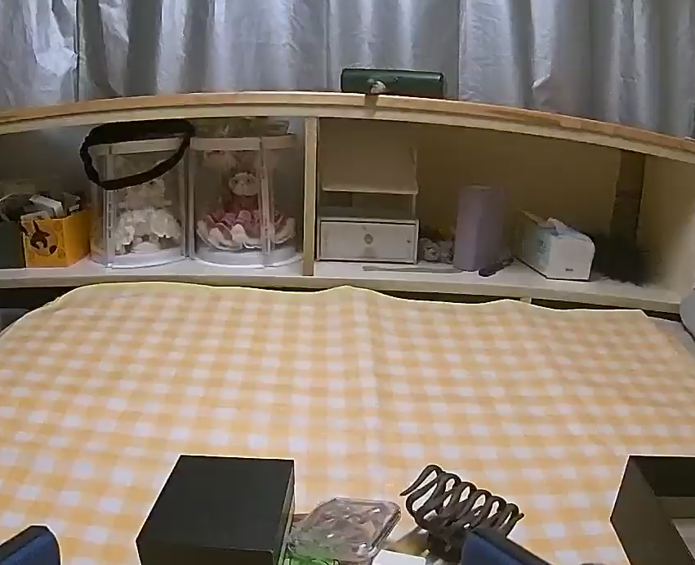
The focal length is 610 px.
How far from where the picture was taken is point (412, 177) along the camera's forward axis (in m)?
1.031

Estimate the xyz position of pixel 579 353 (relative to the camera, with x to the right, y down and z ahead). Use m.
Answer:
(0.328, 0.089, 0.812)

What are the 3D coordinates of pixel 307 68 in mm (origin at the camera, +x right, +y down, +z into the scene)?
(-68, -429, 1160)

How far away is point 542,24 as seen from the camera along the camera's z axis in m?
1.142

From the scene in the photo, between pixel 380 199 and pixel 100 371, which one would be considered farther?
pixel 380 199

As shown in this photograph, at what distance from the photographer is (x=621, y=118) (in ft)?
3.965

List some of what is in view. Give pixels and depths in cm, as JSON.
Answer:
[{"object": "closed black box", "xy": [218, 530], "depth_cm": 38.3}, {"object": "yellow checked cloth", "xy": [263, 383], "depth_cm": 68.4}]

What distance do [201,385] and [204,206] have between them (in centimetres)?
45.3

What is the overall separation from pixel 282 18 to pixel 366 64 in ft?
0.609

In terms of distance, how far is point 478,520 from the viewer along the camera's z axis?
439mm

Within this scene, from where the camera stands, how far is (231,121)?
977mm

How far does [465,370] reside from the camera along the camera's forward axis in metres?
0.757

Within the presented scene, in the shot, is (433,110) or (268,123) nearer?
(433,110)

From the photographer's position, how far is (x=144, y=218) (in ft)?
3.280

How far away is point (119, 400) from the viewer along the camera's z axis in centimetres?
61.8

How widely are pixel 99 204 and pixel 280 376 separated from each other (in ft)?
1.665

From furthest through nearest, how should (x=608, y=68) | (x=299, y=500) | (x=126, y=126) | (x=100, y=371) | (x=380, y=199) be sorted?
(x=608, y=68), (x=380, y=199), (x=126, y=126), (x=100, y=371), (x=299, y=500)

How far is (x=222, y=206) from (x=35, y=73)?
0.538 metres
